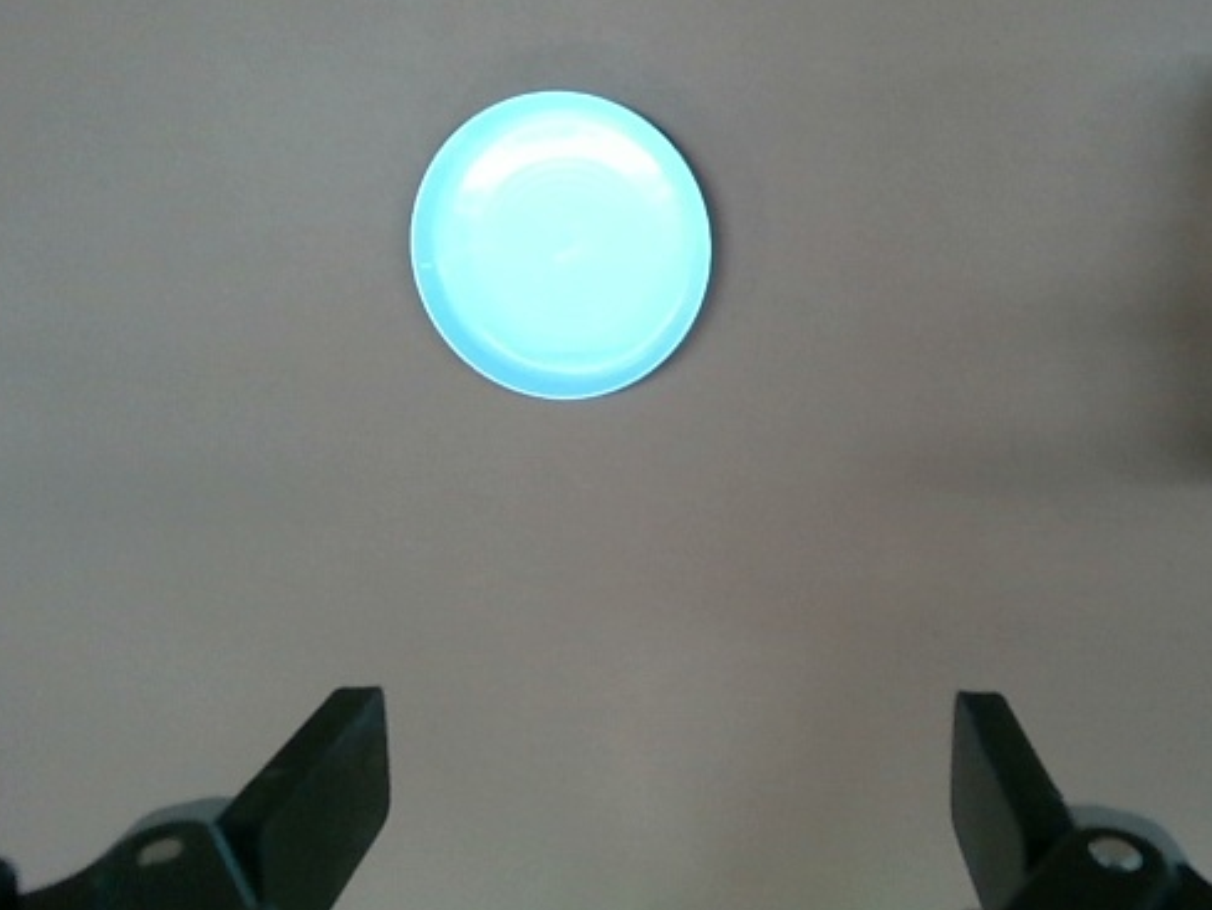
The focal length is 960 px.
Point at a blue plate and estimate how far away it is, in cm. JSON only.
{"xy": [558, 212], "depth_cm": 59.3}
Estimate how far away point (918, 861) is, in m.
0.66
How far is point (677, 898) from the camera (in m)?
0.68
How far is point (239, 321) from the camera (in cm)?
62.5
